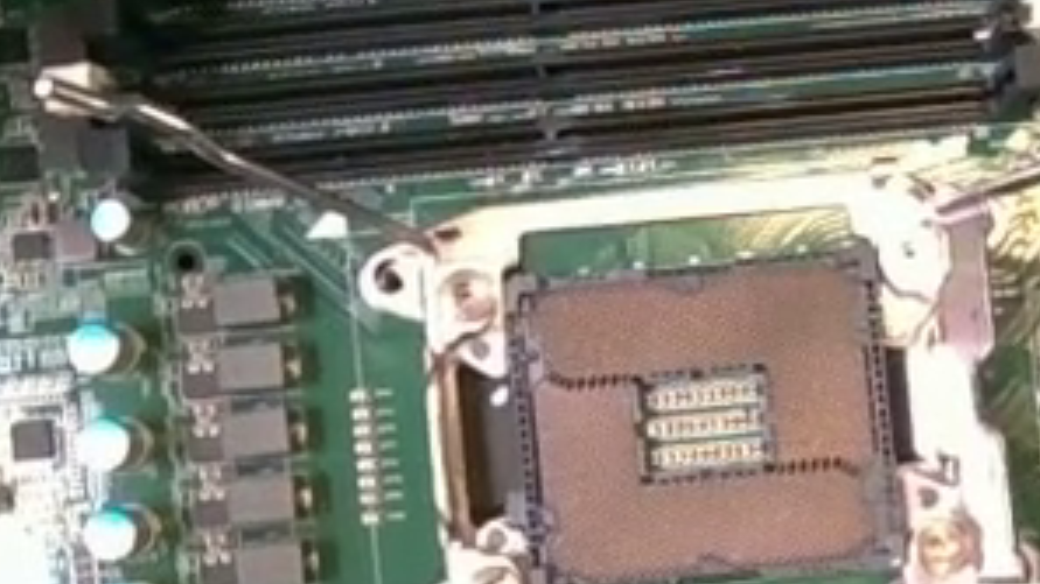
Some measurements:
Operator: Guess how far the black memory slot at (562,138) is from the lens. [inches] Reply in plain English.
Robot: Roughly 8.6 inches from the viewpoint.
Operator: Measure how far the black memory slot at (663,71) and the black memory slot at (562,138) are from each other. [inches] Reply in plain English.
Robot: I get 0.8 inches.
